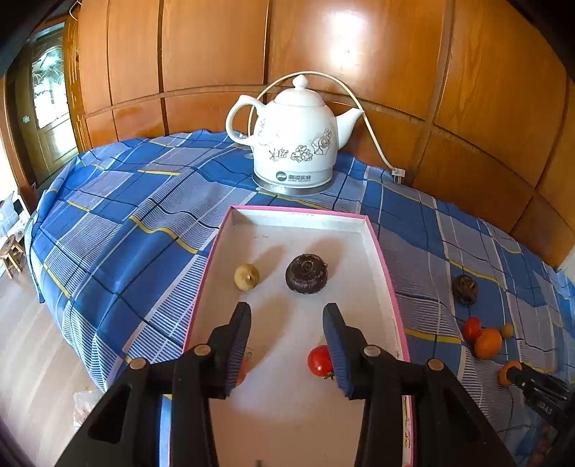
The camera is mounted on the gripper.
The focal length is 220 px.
Operator: Say which is more distant from the camera: the dark brown fruit at 306,274 or the red tomato at 318,361.
Robot: The dark brown fruit
Operator: Find the depth of the white kettle at 297,144. A rough figure will do.
Robot: 30 cm
Operator: Tell me the distance from the camera to the small yellow fruit at 246,277. A rough figure will do.
Robot: 22 cm
Operator: Pick the nearer of the pink-edged tray at 390,287 and point 274,186.
Robot: The pink-edged tray at 390,287
